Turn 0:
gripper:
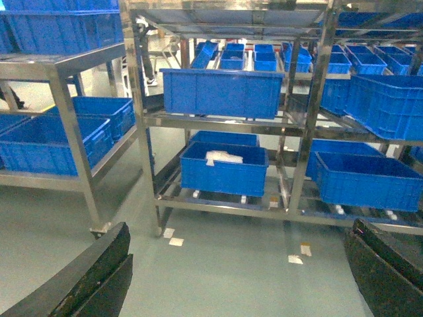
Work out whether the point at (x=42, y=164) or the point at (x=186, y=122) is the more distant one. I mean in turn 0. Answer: The point at (x=42, y=164)
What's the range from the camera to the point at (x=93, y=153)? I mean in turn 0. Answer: 126.4 centimeters
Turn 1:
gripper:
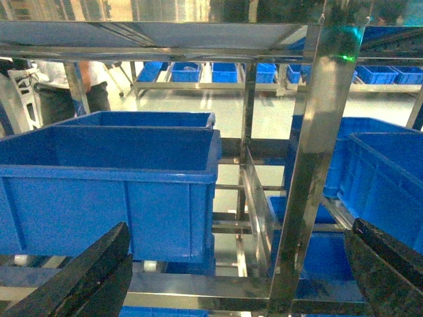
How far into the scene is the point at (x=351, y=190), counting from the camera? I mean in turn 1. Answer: 60.2 centimeters
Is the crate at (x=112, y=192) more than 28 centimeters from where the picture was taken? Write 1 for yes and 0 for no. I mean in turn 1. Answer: 1
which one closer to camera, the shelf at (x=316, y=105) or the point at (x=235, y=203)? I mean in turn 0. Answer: The shelf at (x=316, y=105)
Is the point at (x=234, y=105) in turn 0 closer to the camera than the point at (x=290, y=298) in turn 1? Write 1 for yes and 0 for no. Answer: 0
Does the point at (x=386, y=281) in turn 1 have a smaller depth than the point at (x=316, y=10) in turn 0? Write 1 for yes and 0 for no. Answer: 1
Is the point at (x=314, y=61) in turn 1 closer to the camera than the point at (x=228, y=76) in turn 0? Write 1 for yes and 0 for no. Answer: 1
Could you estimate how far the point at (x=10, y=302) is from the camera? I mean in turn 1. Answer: 44.5 centimeters
